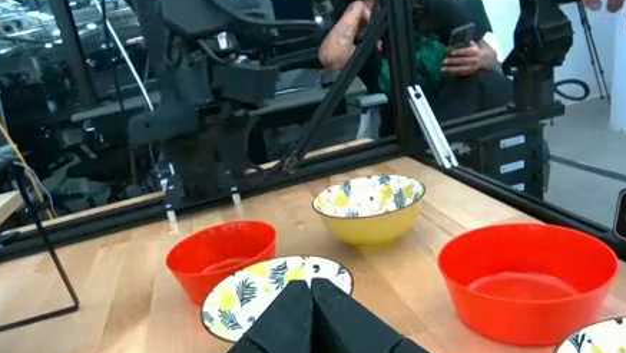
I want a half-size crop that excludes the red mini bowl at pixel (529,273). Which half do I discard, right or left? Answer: right
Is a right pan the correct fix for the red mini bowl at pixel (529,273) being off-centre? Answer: yes
